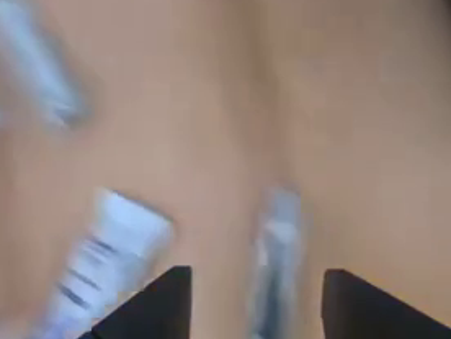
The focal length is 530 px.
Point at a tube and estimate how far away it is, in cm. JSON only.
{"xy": [92, 279], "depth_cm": 21.9}
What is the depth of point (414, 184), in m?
0.213
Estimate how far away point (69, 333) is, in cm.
21.6
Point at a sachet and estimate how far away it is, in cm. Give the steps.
Location: (268, 289)
Endpoints: (253, 287), (296, 293)
Size in the image = √((296 − 253)² + (293 − 287)²) = 43 px
Actual size ≈ 1.8 cm
Depth = focal length × actual size ÷ size in the image = 530 × 1.8 ÷ 43 = 22.2 cm
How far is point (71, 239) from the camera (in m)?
0.239
